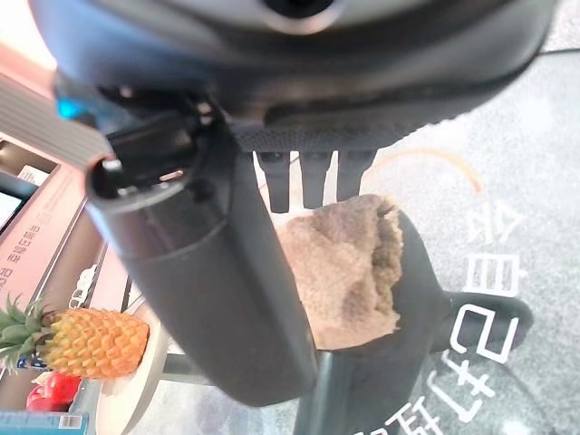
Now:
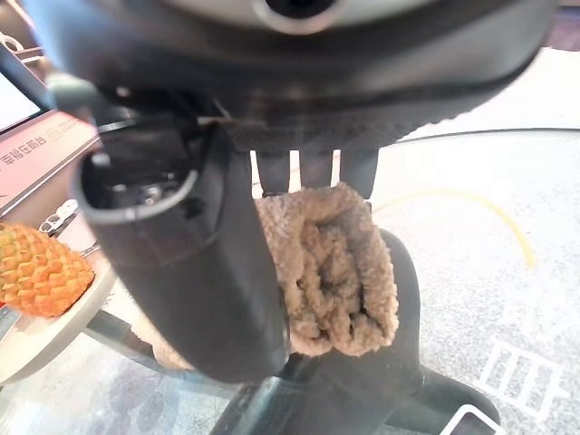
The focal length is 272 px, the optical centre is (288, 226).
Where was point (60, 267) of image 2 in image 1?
[120, 330]
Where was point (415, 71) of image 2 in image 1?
on the gripper
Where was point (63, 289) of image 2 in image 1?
[130, 346]
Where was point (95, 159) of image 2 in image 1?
on the gripper
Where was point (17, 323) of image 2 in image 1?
[103, 390]
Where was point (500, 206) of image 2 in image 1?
[448, 149]
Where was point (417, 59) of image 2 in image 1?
on the gripper
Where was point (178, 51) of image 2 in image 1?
on the gripper
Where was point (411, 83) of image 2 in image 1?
on the gripper
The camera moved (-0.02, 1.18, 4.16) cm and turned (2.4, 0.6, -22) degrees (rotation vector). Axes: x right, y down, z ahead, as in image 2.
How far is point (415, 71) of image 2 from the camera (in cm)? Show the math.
Same point in image 1: it moves with the camera, so can't triangulate
Estimated depth ≈ 4.5 cm
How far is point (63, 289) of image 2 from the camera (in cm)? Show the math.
Same point in image 1: (130, 346)
Lens distortion: small
Without the rotation = (130, 346) rotated by (-2.4, -0.6, 22) degrees = (87, 290)
Shift in x = 87 - 63 = 24 px
Pixels from centre = 87 - 288 = -201 px
Depth = (focal length · move right - pixels from centre · move ahead) / shift = (272 · (-0.02) - (-201) · 4.16) / 24 = (-5.44 - (-836.16)) / 24 = 830.72 / 24 = 34.6 cm
